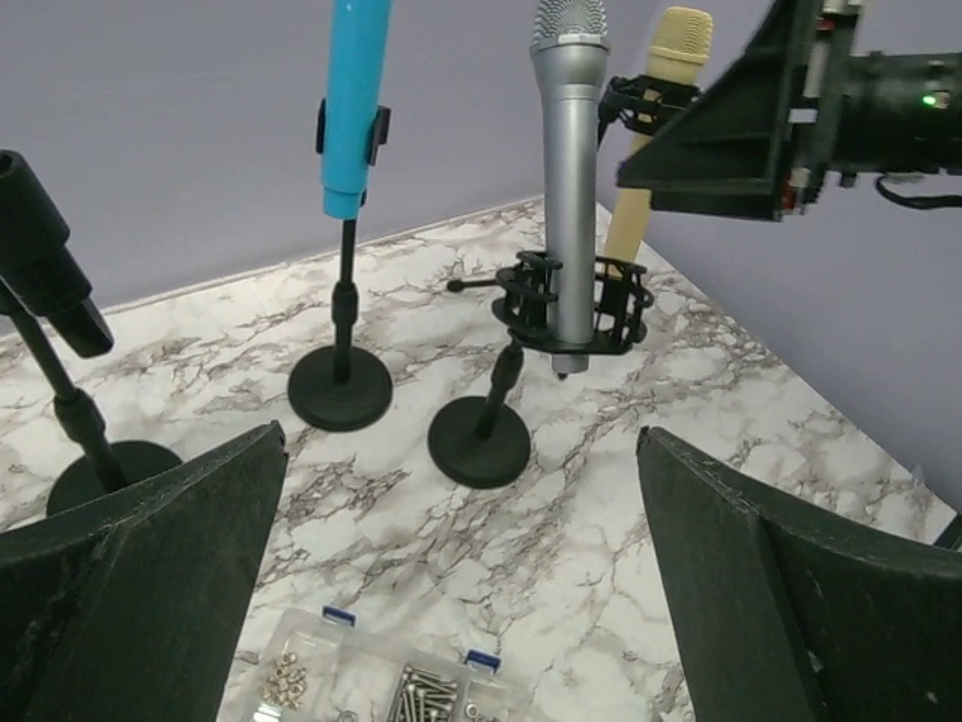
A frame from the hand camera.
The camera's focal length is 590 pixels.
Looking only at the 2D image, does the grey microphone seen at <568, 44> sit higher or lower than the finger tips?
Higher
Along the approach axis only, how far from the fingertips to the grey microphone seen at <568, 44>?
Approximately 28.9 cm
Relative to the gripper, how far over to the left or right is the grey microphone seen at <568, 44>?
Right: 5.6 cm
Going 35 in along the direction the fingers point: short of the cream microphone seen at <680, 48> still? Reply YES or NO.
NO
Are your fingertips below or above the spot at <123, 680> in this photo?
Above
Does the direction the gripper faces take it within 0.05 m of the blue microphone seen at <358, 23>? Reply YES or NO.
NO
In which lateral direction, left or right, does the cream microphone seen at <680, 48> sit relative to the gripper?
Right
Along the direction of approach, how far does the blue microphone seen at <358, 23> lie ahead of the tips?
Approximately 29.7 cm
